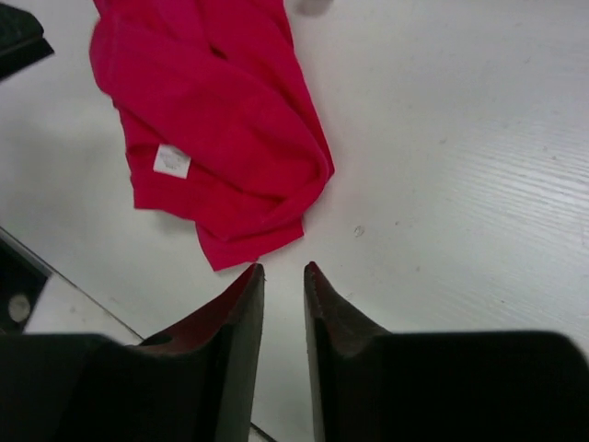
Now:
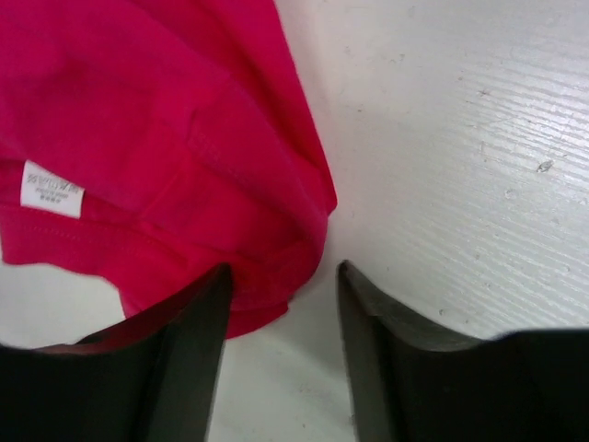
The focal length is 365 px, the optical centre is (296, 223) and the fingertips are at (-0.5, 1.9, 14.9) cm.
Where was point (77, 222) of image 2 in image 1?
[184, 182]
